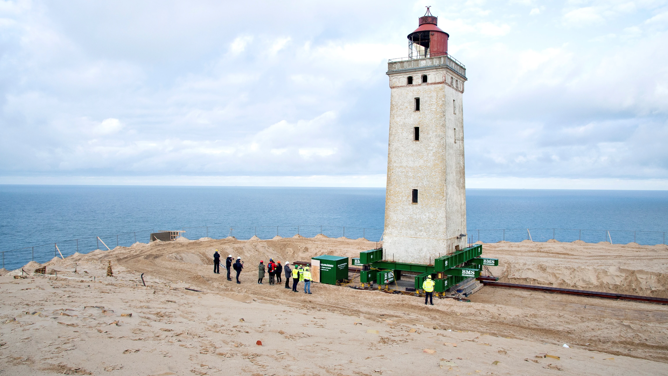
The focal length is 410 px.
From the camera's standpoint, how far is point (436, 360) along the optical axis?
37.8 feet

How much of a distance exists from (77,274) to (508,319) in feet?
76.2

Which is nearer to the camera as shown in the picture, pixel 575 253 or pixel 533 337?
pixel 533 337

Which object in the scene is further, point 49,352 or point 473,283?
point 473,283

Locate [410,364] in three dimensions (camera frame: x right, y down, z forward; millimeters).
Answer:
(2103, 4811, 11139)

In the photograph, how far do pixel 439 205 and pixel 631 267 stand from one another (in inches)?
663

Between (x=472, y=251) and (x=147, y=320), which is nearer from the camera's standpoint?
(x=147, y=320)

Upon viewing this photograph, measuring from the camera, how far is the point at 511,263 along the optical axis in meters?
32.2

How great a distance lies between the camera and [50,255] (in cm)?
5540

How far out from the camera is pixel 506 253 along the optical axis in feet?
118

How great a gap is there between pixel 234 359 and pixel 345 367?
2.88 m

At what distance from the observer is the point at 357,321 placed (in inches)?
644

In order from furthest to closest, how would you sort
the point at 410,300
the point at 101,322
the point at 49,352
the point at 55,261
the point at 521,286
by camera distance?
the point at 55,261 → the point at 521,286 → the point at 410,300 → the point at 101,322 → the point at 49,352

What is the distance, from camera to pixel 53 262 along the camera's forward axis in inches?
1234

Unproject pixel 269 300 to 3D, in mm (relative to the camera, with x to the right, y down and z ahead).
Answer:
(-3131, 5511, 20083)

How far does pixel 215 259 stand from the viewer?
27283mm

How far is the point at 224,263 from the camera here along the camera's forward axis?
35469 mm

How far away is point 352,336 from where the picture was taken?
1387cm

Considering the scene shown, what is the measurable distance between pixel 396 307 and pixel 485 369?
9564mm

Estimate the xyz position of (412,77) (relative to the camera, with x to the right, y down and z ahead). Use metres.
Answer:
(4.80, -6.79, 25.03)

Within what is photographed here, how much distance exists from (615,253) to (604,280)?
7.60 m

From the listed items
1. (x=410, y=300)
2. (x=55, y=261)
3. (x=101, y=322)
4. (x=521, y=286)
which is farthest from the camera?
(x=55, y=261)

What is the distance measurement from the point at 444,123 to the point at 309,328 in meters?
14.8
